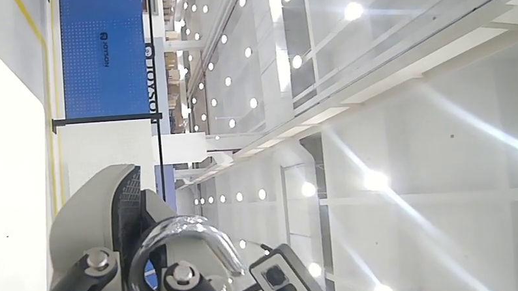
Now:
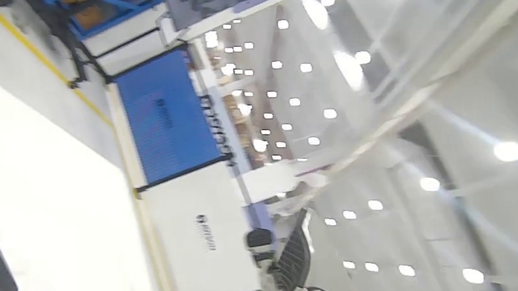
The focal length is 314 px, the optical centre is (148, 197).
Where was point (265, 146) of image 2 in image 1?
[188, 114]
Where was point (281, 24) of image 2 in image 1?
[241, 0]
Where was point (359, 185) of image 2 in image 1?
[255, 174]
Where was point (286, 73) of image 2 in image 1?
[228, 50]
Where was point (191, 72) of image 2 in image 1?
[143, 14]
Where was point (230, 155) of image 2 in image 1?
[156, 114]
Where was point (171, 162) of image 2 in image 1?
[96, 103]
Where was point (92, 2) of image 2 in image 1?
out of view
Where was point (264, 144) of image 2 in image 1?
[188, 111]
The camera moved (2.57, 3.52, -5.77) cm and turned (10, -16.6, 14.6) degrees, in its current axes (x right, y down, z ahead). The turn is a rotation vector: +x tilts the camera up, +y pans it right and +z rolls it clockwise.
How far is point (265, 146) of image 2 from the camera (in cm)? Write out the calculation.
Same point in image 1: (188, 114)
Lens distortion: small
Corrected for the turn = (188, 114) rotated by (-10, 16.6, -14.6) degrees = (266, 147)
Parallax in x = 266 − 265 = 1 px, too small to triangulate
Estimated depth ≈ 730.3 cm
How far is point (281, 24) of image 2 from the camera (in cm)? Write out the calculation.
Same point in image 1: (241, 0)
Lens distortion: too large to triangulate
Estimated depth ≈ 658.9 cm
